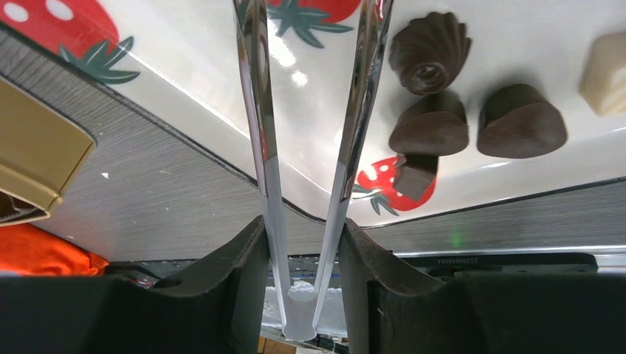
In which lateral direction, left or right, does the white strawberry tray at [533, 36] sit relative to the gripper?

Right, no doubt.

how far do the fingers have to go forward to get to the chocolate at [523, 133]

About 0.013 m, forward only.

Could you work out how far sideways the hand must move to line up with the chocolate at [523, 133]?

0.088 m to the right, approximately.

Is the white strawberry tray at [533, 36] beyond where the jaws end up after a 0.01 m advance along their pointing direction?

Yes.

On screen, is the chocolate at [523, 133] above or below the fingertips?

The chocolate at [523, 133] appears above the fingertips in the 2D image.

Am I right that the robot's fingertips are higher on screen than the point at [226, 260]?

Yes.

